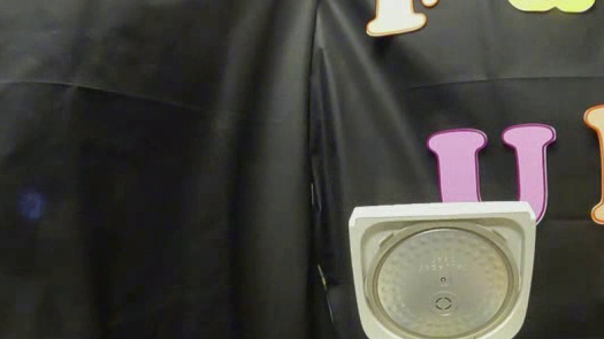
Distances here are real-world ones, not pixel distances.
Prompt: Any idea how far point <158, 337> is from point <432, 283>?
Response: approx 51.0 centimetres

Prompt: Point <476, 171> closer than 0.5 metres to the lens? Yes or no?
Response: no

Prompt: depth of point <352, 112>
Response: Somewhere near 97.1 centimetres.

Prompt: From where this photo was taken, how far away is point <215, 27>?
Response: The camera is 78.5 centimetres from point <215, 27>.

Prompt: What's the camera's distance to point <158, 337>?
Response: Its depth is about 58.8 centimetres.

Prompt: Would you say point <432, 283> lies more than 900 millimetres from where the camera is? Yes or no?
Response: no

